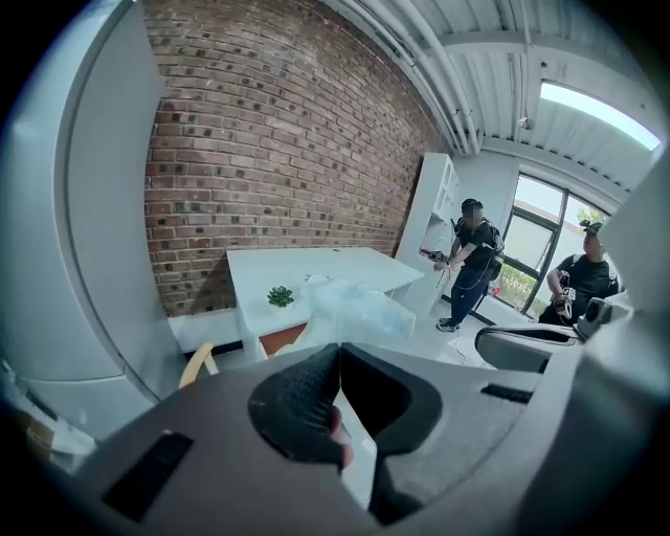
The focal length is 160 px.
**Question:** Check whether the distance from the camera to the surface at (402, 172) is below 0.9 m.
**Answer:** No.

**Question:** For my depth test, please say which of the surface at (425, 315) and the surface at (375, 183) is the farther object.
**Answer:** The surface at (425, 315).

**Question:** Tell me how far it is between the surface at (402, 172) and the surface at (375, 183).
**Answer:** 0.46 m.

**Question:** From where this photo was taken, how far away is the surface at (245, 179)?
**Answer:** 0.68 m.

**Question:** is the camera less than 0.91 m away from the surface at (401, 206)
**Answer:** No.

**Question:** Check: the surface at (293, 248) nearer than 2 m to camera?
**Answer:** Yes.

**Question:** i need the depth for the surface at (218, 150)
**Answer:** 0.54 m.

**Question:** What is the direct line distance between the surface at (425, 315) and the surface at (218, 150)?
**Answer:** 2.46 m.

